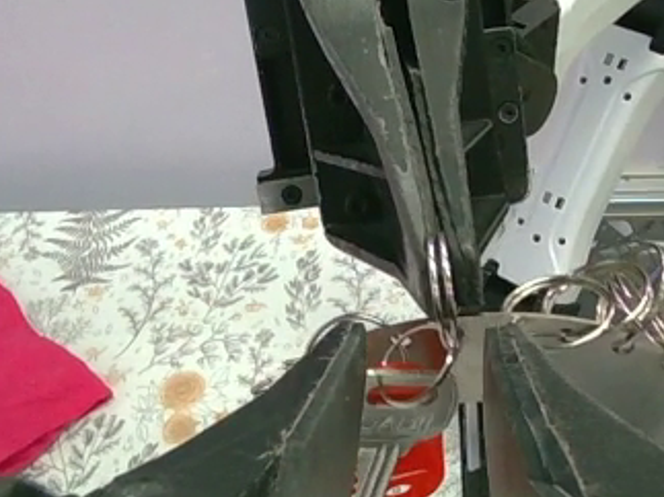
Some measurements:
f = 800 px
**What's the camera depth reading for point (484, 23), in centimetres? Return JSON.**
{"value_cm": 22.6}

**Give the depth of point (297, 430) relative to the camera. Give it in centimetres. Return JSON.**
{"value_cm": 9.3}

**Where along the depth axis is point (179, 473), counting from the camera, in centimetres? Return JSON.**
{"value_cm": 8.1}

